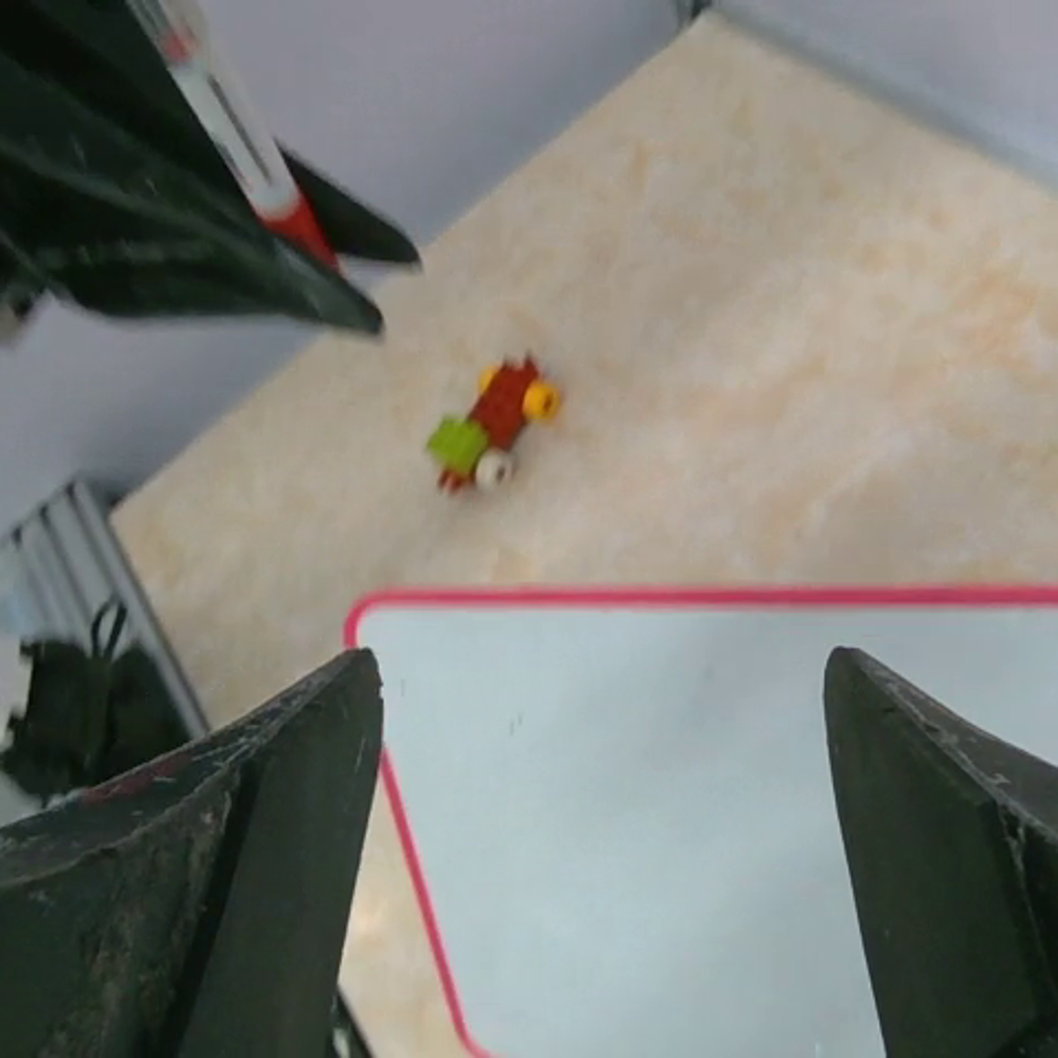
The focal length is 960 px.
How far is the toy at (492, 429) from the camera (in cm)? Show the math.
True size ≈ 11.0 cm
Edges: (441, 487), (541, 376)
Size in the image = √((541 − 441)² + (487 − 376)²) = 149 px
Depth = focal length × true size ÷ size in the image = 960 × 11.0 ÷ 149 = 70.9 cm
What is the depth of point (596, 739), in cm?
39.8
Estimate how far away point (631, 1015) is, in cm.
45.6
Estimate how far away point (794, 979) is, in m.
0.415
